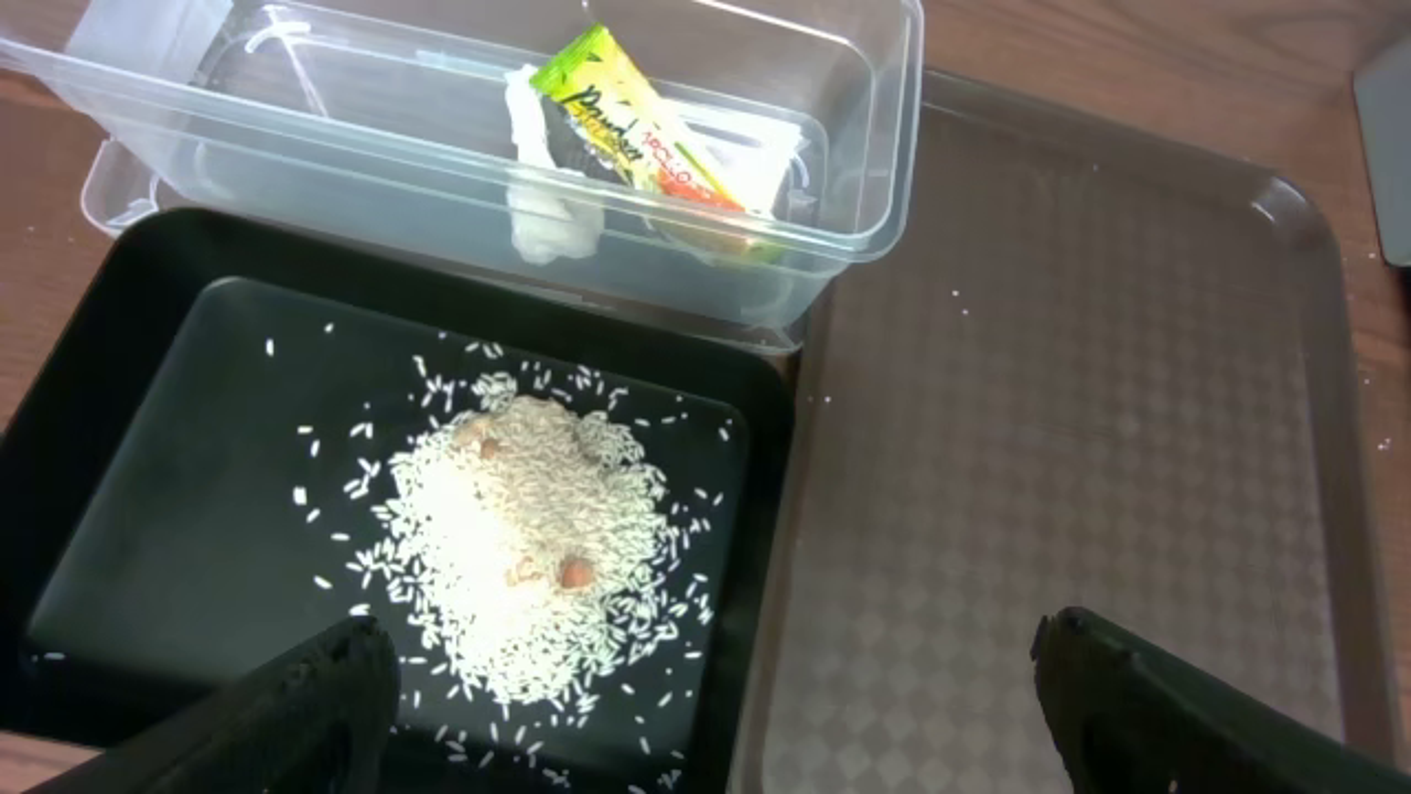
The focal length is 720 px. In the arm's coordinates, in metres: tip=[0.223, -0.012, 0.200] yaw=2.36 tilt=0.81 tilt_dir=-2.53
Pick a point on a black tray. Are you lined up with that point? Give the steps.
Black tray: at (164, 554)
Going straight down, the gripper lands at: (612, 651)
Offset right in the picture ≈ -0.173 m
Offset up in the picture ≈ 0.032 m
Picture right, in the arm's axes = (cos(yaw), sin(yaw)) = (cos(2.36), sin(2.36)) = (-0.710, 0.704)
Picture up, in the arm's axes = (-sin(yaw), cos(yaw)) = (-0.704, -0.710)
Move = offset right * picture right + offset up * picture up = -0.173 * (-0.710, 0.704) + 0.032 * (-0.704, -0.710) = (0.100, -0.145) m
New position = tip + move = (0.223, -0.012) + (0.100, -0.145) = (0.323, -0.157) m
Distance to move = sqrt(0.100^2 + (-0.145)^2) = 0.176 m
Lined up (within 0.02 m)? 0.176 >= 0.02, so no
